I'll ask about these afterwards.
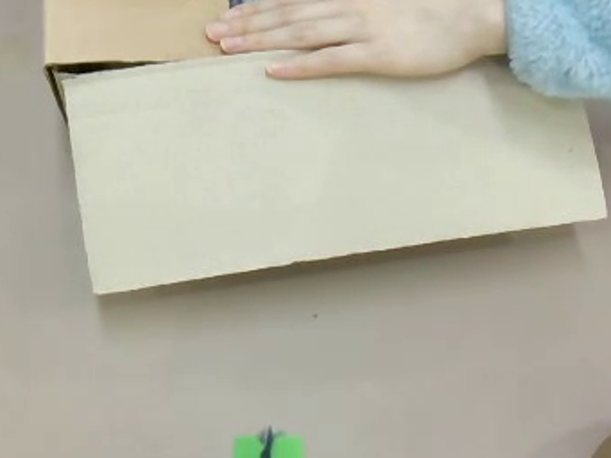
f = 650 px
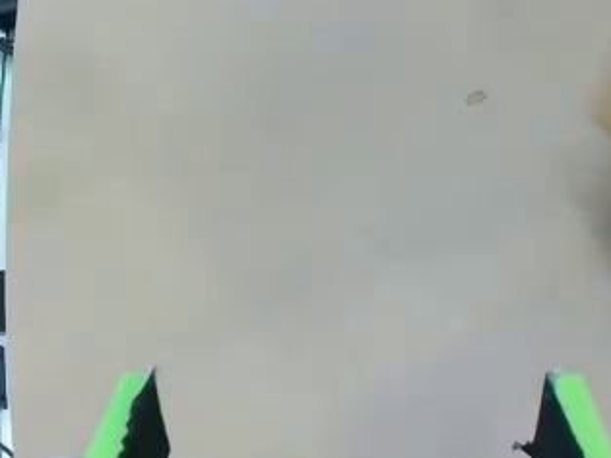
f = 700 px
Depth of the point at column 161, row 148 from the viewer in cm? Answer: approximately 48.8cm
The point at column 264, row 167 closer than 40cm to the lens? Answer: no
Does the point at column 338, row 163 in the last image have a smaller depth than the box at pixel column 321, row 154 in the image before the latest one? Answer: no
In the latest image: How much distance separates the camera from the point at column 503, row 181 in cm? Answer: approximately 44.7cm
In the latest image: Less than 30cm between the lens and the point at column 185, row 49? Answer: no
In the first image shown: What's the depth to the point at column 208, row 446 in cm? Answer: approximately 35.8cm
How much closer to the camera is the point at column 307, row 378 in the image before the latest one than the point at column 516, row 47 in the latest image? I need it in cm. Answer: 10.3cm
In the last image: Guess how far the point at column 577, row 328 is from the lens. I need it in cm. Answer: approximately 40.3cm
